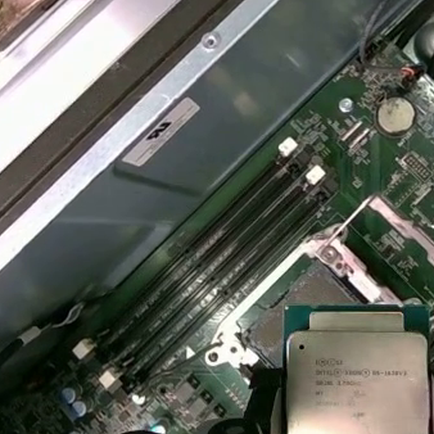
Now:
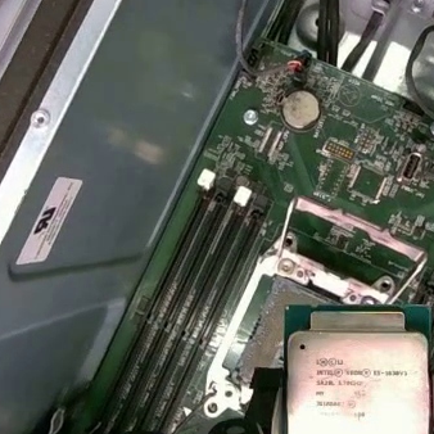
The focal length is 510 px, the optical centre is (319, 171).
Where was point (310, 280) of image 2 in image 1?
[346, 275]
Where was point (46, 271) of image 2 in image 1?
[136, 176]
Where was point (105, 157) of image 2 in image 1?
[227, 94]
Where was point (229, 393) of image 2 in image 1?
[233, 349]
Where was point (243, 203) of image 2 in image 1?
[313, 181]
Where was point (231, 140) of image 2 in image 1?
[320, 120]
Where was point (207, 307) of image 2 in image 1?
[242, 263]
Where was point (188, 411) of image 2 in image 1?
[190, 352]
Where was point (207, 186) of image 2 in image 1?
[285, 154]
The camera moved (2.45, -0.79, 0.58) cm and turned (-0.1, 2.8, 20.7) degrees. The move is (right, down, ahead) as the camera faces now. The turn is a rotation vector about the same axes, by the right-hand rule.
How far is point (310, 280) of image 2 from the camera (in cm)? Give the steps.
Same point in image 1: (346, 275)
Lens distortion: small
Without the rotation = (346, 275) rotated by (0.1, -2.8, -20.7) degrees = (356, 262)
Shift in x = 356 - 310 = 46 px
Pixels from centre = 356 - 319 = 37 px
Depth = (focal length * move right - pixels from centre * move ahead) / shift = (510 * 2.45 - 37 * 0.58) / 46 = (1249.5 - 21.46) / 46 = 1228.04 / 46 = 26.7 cm
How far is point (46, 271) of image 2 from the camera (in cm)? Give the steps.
Same point in image 1: (136, 176)
Lens distortion: small
Without the rotation = (136, 176) rotated by (0.1, -2.8, -20.7) degrees = (122, 245)
Shift in x = 122 - 46 = 76 px
Pixels from centre = 122 - 319 = -197 px
Depth = (focal length * move right - pixels from centre * move ahead) / shift = (510 * 2.45 - (-197) * 0.58) / 76 = (1249.5 - (-114.26)) / 76 = 1363.76 / 76 = 17.9 cm
